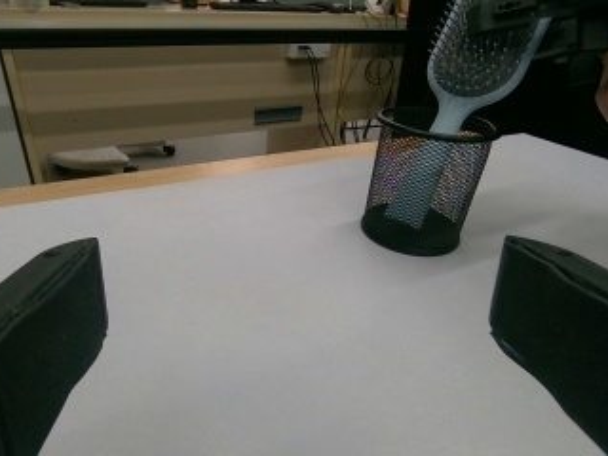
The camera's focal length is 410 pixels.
(1) how wide the cup at [422, 190] is?
Solution: 76 millimeters
